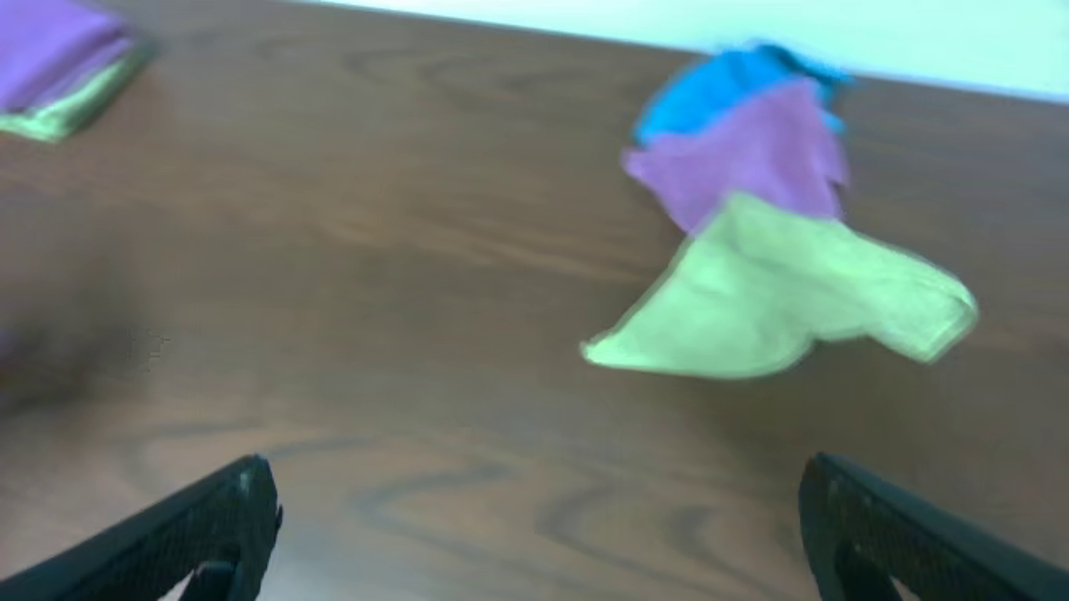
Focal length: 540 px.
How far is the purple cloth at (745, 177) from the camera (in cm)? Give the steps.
Physical span ~ 18.1 cm
Edge pixels: (667, 211), (836, 139)
Span in the image = sqrt((836 - 667)**2 + (211 - 139)**2) = 184 px
Depth = focal length * physical span / span in the image = 540 * 18.1 / 184 = 53.1 cm
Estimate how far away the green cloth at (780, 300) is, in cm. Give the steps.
Physical span ~ 14.0 cm
Edge pixels: (780, 209), (780, 369)
Span in the image = 369 - 209 = 160 px
Depth = focal length * physical span / span in the image = 540 * 14.0 / 160 = 47.2 cm
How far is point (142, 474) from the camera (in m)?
0.408
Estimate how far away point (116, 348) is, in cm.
45.8
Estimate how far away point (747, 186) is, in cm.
51.5
